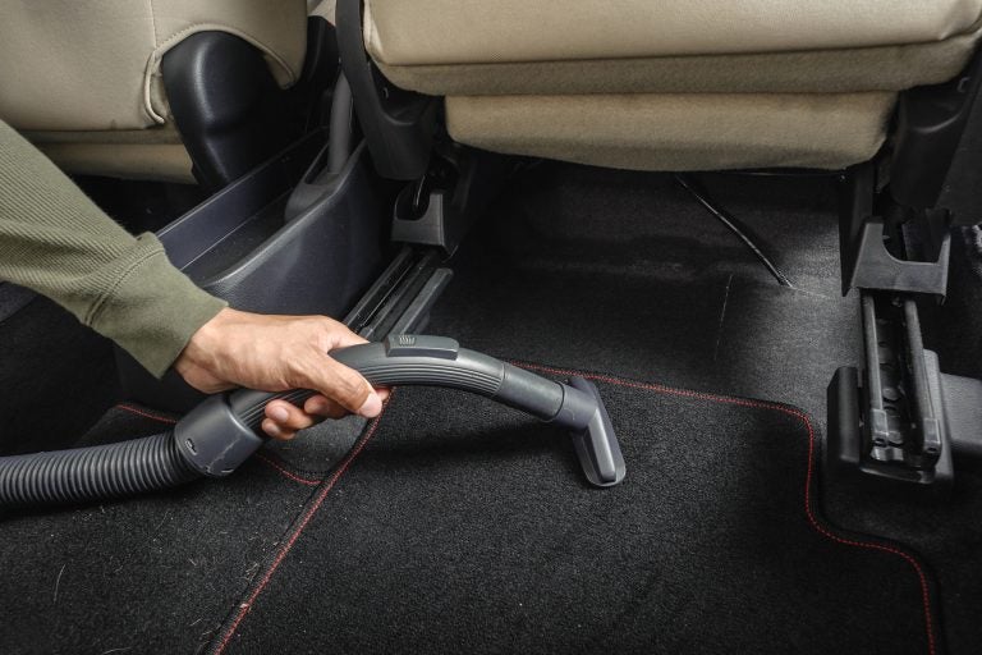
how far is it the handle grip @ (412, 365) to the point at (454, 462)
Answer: 0.140 meters
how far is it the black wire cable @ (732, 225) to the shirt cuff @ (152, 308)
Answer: 0.655 meters
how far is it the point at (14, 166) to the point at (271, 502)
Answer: 0.338 meters
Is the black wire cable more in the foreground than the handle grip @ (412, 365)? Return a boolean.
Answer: false
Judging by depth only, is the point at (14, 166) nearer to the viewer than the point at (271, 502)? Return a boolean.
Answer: true
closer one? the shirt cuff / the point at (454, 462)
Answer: the shirt cuff
